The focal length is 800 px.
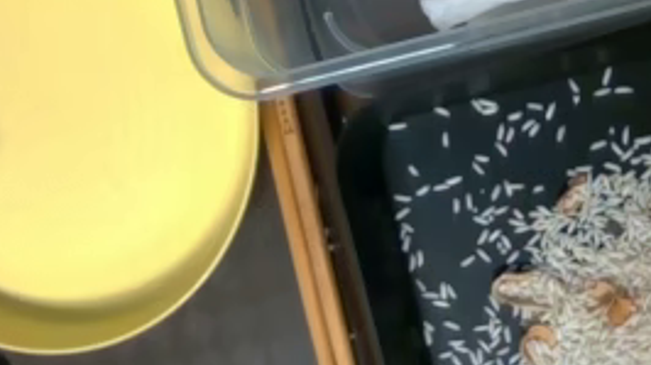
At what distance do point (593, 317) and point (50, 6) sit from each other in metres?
0.253

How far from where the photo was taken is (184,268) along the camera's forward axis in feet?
1.104

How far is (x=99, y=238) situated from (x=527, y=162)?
180 mm

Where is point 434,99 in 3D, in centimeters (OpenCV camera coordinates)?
(4.3, -3.2, 30.4)

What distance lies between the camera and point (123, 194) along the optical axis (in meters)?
0.341

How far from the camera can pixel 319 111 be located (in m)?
0.310

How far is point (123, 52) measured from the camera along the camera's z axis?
13.08 inches

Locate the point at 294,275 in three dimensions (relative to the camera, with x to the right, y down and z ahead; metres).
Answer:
(-0.011, 0.037, 0.326)

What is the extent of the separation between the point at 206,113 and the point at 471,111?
107 mm

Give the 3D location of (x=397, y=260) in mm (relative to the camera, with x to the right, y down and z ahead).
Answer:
(29, 31, 314)

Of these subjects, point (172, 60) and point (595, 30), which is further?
point (172, 60)

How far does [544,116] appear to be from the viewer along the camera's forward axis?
0.295 m

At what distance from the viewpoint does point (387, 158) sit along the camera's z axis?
312mm

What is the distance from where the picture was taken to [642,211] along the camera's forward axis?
28.9cm

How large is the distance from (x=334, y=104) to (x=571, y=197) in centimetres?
9.8

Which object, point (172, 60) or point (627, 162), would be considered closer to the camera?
point (627, 162)

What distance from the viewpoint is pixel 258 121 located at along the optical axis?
31.4 centimetres

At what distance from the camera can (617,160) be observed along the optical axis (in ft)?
0.951

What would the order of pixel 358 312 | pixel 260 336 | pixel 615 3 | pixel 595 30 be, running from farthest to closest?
pixel 260 336, pixel 358 312, pixel 595 30, pixel 615 3

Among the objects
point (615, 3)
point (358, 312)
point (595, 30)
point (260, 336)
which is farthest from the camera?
point (260, 336)

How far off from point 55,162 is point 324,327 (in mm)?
133

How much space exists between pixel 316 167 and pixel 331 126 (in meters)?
0.018

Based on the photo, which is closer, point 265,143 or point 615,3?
point 615,3
